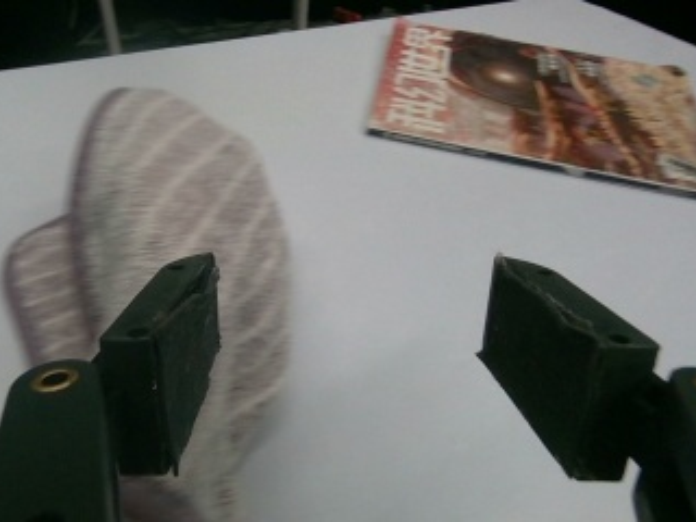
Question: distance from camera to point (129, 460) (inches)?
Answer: 2.8

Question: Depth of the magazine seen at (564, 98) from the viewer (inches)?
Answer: 15.4

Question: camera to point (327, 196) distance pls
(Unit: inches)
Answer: 10.8

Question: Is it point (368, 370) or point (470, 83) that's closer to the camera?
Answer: point (368, 370)

